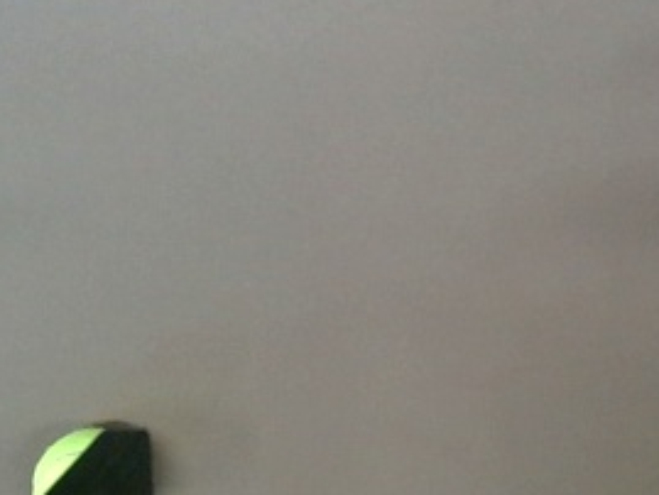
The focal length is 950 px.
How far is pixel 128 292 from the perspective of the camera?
65.6cm

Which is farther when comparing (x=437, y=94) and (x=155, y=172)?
(x=155, y=172)

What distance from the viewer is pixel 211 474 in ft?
2.261

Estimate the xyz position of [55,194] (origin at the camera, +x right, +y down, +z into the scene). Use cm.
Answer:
(-17.2, -3.6, 64.3)

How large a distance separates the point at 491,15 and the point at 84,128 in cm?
26.5

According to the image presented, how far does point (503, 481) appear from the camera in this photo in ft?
2.143

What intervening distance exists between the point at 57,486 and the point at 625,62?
48.0 centimetres

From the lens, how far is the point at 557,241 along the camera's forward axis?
59.3 cm

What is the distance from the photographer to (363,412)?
2.148 feet

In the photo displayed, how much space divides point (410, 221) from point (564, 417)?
0.553 feet

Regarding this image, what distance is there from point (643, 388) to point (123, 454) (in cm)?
51.4

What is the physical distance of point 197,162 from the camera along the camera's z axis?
2.031 ft

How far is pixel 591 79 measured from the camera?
55.7cm

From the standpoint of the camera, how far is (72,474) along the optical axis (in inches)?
6.02

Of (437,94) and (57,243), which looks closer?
(437,94)

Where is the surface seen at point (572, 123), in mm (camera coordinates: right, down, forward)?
(149, -76, 568)

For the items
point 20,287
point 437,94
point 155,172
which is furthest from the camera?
point 20,287

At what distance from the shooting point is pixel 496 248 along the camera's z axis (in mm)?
602

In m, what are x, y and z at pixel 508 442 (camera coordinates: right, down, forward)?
(0.121, 0.130, 0.643)

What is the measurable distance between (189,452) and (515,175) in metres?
0.293

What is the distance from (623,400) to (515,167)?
17.4 cm

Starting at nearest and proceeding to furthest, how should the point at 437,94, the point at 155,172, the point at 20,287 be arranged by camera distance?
the point at 437,94
the point at 155,172
the point at 20,287

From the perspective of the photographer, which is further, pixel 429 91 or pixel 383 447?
pixel 383 447
